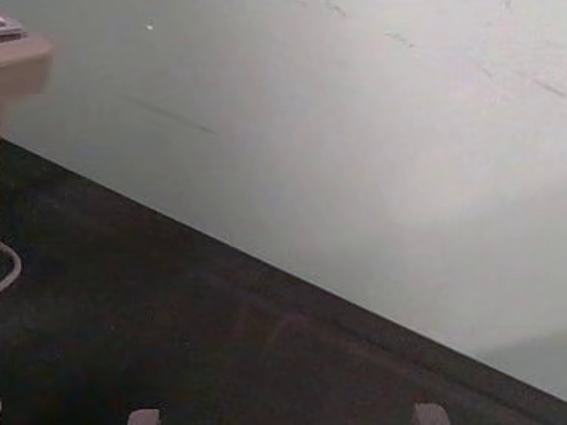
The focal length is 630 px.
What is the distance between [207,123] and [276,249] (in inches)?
7.03

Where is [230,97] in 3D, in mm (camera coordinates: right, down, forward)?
(-63, -133, 724)

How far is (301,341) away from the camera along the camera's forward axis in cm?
37.2

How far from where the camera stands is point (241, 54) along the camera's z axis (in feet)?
2.296

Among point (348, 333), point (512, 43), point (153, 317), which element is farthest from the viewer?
point (512, 43)

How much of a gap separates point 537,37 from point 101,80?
0.492 meters

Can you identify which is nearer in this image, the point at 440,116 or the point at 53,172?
the point at 53,172

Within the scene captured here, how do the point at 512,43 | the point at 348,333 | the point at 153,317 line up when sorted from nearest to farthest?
the point at 153,317
the point at 348,333
the point at 512,43

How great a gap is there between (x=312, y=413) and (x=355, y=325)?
0.090m

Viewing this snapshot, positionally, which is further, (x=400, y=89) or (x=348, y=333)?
(x=400, y=89)

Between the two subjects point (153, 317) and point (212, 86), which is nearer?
point (153, 317)

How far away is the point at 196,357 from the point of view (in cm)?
33.1

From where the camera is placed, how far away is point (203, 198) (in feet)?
2.590

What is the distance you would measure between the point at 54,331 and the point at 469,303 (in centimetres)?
55.4

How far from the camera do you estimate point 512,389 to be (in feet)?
1.338

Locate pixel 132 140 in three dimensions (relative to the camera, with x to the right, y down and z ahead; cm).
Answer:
(-19.1, -9.1, 78.3)

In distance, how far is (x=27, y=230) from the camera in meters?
0.372

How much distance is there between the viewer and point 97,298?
1.125 ft

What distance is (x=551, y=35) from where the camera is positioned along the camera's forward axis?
24.10 inches

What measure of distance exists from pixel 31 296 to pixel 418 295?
531mm

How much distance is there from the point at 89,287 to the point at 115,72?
465mm

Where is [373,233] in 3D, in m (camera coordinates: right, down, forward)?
(0.104, 0.024, 0.747)

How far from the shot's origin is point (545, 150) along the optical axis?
65.8 cm
